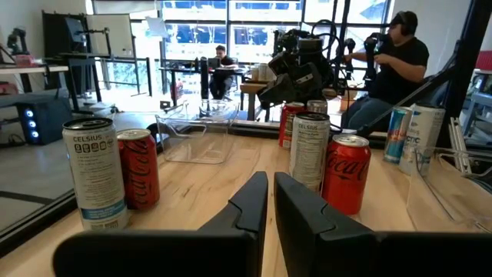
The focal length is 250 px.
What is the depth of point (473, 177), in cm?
49.3
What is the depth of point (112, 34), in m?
3.573
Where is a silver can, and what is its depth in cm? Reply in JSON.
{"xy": [89, 133], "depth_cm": 28.9}
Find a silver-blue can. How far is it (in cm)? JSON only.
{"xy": [402, 111], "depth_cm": 56.4}
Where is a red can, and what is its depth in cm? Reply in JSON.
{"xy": [349, 151], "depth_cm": 36.6}
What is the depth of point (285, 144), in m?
0.584
